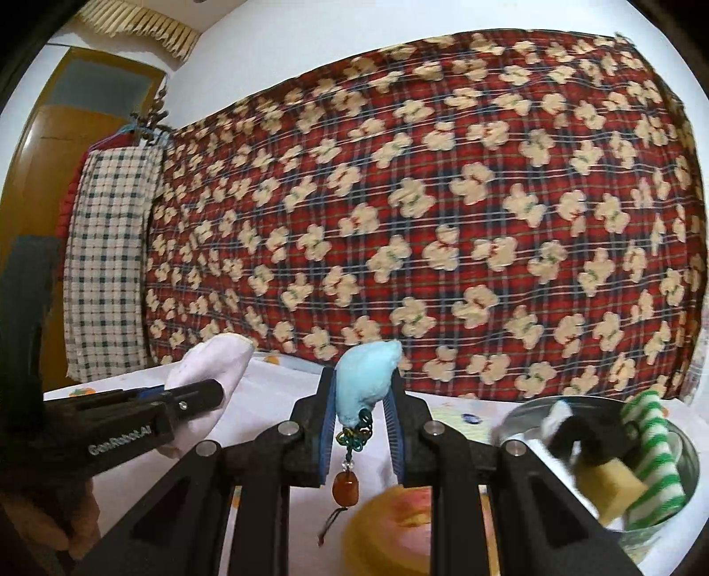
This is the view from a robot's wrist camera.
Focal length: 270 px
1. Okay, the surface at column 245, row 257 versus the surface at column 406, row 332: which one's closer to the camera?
The surface at column 406, row 332.
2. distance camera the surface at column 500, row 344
Roughly 42.5 cm.
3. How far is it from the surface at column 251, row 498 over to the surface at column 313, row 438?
Roughly 3.0 cm.
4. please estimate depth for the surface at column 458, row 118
Roughly 39.0 cm.
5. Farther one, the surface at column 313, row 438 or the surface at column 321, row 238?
The surface at column 321, row 238.
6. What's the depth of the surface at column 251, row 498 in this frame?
Roughly 4.9 cm.
